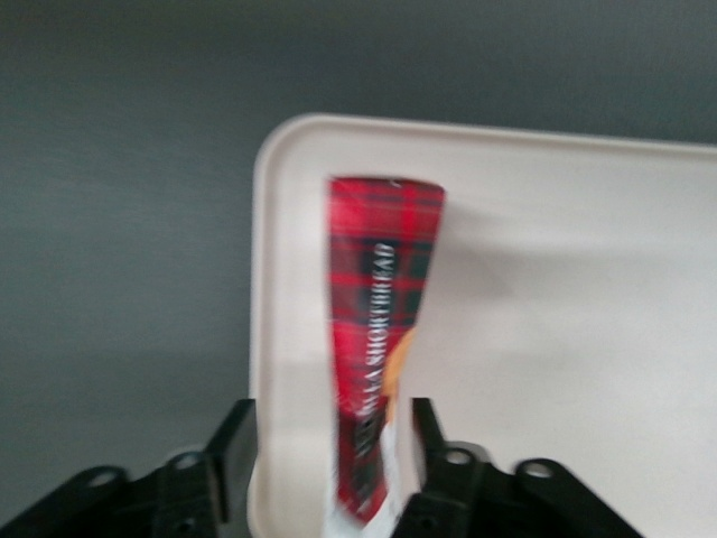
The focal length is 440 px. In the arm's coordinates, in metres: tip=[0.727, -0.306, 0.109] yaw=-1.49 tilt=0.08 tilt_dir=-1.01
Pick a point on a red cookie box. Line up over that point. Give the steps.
Red cookie box: at (380, 337)
Where the gripper would land: (329, 414)
Error right in the picture ≈ 0.019 m
Error up in the picture ≈ 0.032 m
Picture right, in the arm's axes = (cos(yaw), sin(yaw)) = (cos(-1.49), sin(-1.49)) = (0.081, -0.997)
Picture up, in the arm's axes = (-sin(yaw), cos(yaw)) = (0.997, 0.081)
Move = error right × picture right + error up × picture up = 0.019 × (0.081, -0.997) + 0.032 × (0.997, 0.081) = (0.033, -0.016) m
Goal = tip + move = (0.727, -0.306) + (0.033, -0.016) = (0.760, -0.322) m
Distance to move = √(0.033² + (-0.016)²) = 0.037 m
Lined up before moving (within 0.02 m)? 0.037 ≥ 0.02, so no
